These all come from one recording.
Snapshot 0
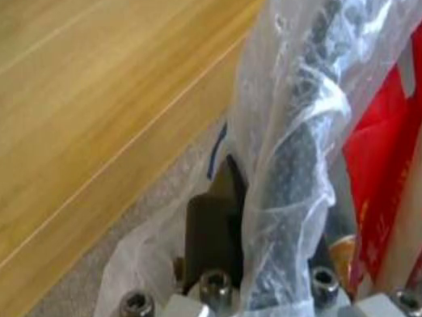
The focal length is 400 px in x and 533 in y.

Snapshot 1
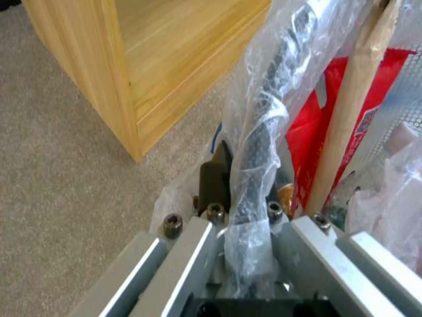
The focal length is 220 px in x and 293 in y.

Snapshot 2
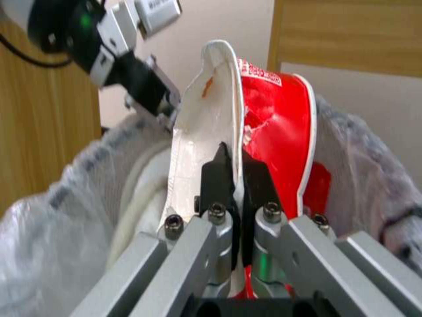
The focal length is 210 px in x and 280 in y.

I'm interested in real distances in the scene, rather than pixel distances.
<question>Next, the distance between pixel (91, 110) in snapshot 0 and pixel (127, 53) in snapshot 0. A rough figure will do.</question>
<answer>Approx. 0.06 m</answer>
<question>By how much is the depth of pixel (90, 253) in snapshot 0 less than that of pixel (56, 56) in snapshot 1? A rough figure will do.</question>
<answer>0.12 m</answer>
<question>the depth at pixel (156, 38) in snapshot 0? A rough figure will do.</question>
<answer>Approx. 0.40 m</answer>
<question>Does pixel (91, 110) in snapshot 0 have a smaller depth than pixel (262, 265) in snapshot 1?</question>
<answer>No</answer>
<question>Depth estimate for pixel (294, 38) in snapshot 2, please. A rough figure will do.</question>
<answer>Approx. 0.37 m</answer>
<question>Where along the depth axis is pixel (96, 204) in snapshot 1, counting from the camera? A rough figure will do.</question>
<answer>Approx. 0.41 m</answer>
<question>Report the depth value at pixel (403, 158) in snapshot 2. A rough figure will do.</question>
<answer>Approx. 0.74 m</answer>
